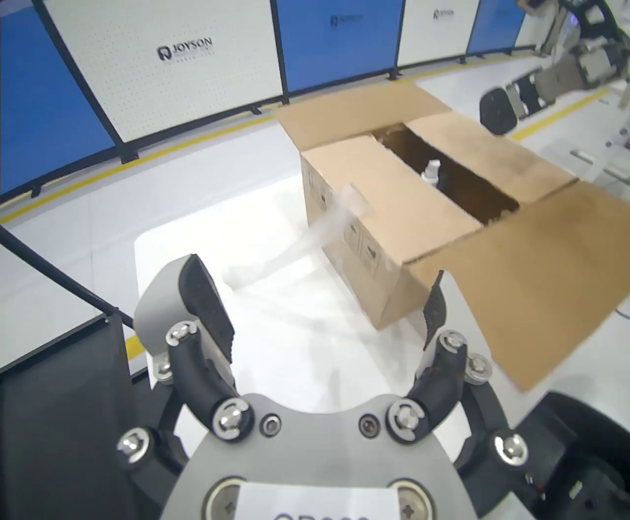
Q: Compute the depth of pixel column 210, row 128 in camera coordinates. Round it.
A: 2.2 m.
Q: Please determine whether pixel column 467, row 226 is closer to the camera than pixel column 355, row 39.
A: Yes.
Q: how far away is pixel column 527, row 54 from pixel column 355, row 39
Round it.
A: 4.0 m.
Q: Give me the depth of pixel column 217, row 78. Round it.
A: 1.9 m.
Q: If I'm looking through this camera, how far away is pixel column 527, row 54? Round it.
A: 3.8 m.
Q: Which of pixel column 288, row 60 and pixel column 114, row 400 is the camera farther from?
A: Pixel column 288, row 60.
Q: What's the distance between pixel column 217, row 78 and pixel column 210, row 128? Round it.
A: 0.4 m.
